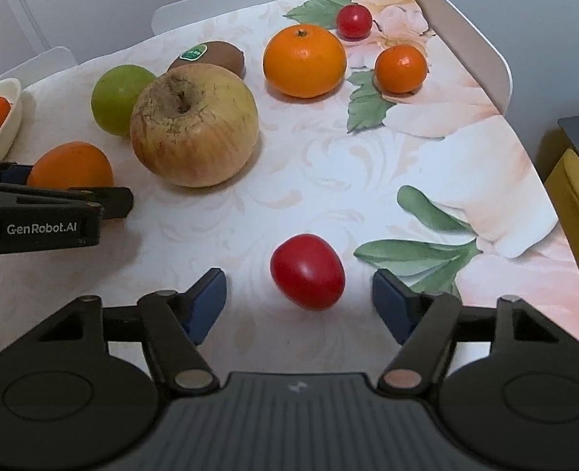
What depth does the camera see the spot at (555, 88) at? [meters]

0.529

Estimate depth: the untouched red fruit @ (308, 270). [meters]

0.155

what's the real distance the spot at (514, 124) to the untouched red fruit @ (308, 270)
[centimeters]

70.2

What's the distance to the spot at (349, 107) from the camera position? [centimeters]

22.8

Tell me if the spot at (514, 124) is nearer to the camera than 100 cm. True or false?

True

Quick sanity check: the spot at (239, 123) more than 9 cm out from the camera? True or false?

True

